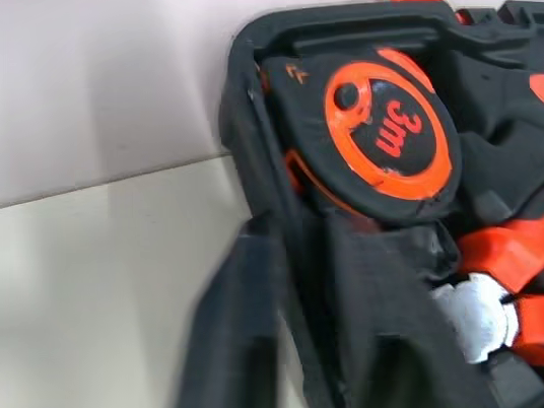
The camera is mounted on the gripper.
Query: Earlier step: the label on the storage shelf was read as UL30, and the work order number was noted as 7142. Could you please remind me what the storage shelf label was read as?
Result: The storage shelf label was read as UL30.
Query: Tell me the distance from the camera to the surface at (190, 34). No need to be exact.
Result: I'd estimate 13 centimeters.
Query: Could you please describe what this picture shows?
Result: A dark gripper reaches toward a black tool case holding a black and orange tape measure and other orange and black items, on a pale surface beside a white wall or panel.
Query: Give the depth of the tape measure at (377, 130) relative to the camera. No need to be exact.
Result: The camera is 11 centimeters from the tape measure at (377, 130).
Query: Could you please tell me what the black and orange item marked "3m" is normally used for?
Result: It is normally used for measuring lengths.
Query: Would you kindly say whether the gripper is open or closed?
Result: It looks partly open.
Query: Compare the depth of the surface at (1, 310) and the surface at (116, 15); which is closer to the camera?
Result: That would be the surface at (1, 310).
